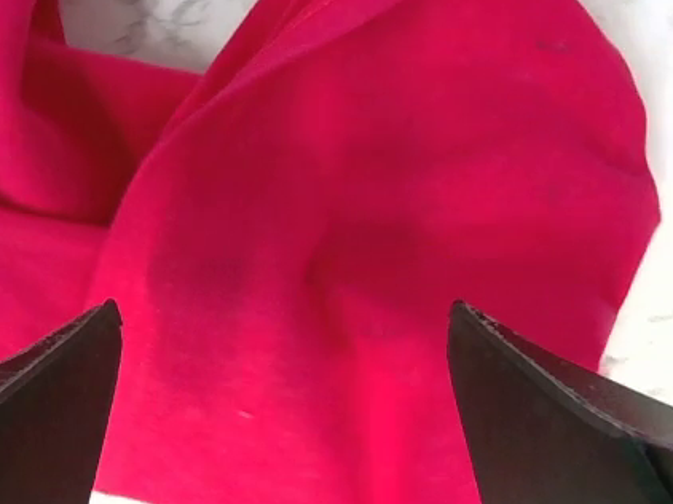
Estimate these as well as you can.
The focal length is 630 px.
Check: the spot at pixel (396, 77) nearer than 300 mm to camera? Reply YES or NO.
YES.
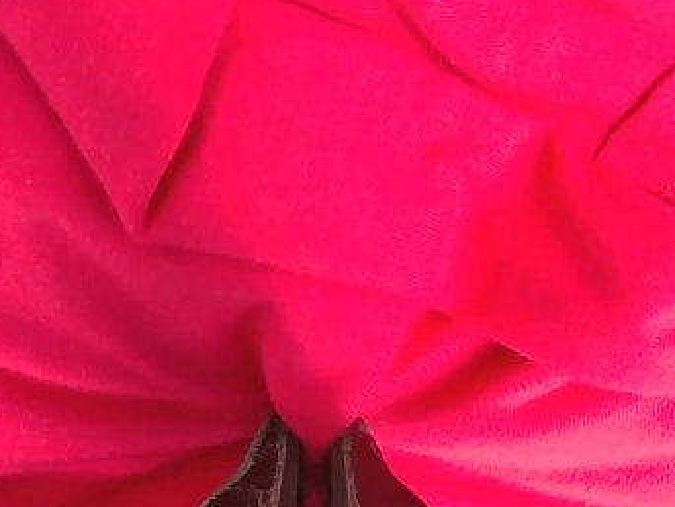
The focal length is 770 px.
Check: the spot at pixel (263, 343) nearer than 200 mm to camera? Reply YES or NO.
YES.
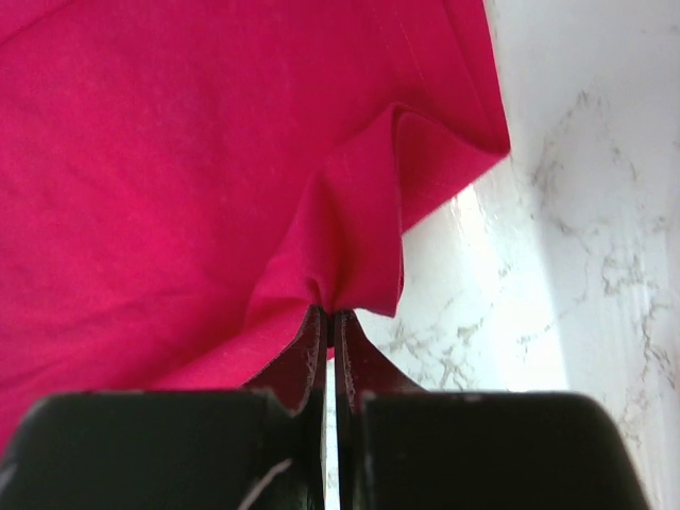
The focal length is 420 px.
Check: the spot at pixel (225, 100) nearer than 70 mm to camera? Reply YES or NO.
NO.
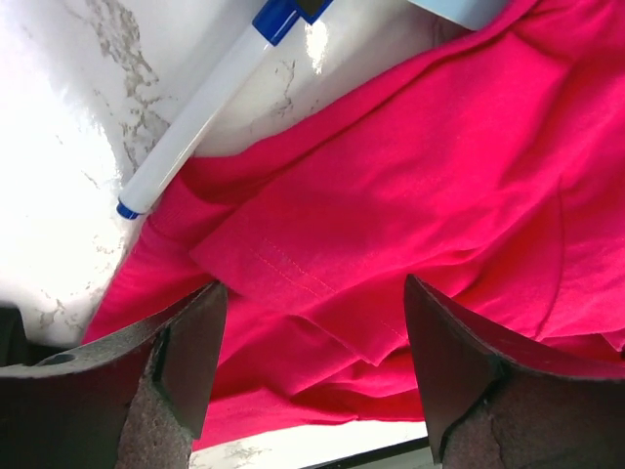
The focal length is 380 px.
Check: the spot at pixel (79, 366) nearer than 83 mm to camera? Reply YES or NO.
YES.
